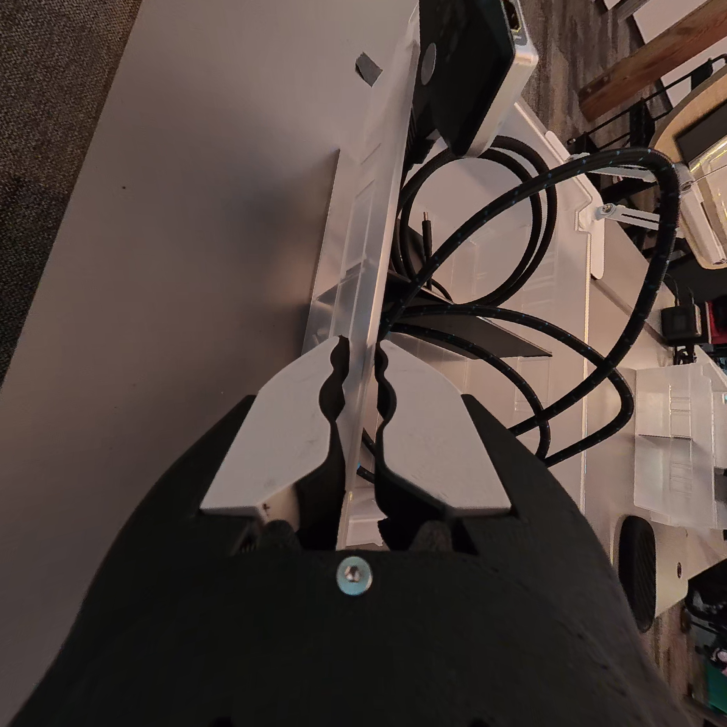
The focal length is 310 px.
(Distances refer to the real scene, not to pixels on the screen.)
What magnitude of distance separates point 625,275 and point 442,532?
79.6 centimetres

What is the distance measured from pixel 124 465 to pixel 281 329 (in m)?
0.114

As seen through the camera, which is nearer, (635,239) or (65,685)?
(65,685)

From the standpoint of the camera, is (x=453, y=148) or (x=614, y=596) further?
(x=453, y=148)

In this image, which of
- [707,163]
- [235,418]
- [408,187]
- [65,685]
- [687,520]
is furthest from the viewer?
[687,520]

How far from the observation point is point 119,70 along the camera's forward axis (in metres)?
0.166

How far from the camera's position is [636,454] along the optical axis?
580 mm

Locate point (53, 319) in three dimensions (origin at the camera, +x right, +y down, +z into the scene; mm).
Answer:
(-148, -21, 146)

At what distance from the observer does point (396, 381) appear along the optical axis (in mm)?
102

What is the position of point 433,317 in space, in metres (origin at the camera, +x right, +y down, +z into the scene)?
(0.046, -0.030, 0.199)

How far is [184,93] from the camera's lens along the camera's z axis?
183 millimetres

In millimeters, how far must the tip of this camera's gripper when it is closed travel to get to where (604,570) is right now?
109

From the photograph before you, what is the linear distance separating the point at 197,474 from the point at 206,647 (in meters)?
0.035

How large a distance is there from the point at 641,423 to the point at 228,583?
2.554ft

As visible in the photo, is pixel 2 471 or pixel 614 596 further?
pixel 2 471

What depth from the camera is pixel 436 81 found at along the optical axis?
13.9 centimetres

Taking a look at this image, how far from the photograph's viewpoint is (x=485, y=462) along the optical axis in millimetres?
74

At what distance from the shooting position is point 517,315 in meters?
0.172

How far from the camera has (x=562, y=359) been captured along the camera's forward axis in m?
0.265

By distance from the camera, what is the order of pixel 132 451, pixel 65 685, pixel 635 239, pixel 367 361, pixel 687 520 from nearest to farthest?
pixel 65 685 → pixel 367 361 → pixel 132 451 → pixel 687 520 → pixel 635 239

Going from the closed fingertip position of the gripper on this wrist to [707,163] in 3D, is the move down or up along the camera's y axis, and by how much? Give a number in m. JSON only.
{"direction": "up", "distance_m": 0.195}

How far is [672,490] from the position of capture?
1.726ft

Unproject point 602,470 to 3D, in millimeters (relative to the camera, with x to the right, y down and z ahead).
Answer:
(394, 176, 502)

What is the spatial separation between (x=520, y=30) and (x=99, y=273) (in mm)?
209

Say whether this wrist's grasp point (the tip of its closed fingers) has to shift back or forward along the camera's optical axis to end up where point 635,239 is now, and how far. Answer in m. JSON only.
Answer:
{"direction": "forward", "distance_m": 2.463}

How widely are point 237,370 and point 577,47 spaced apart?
3857 mm

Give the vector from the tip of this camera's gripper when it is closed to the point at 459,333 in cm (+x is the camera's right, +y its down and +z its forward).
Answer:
(7.2, -1.4, 8.0)
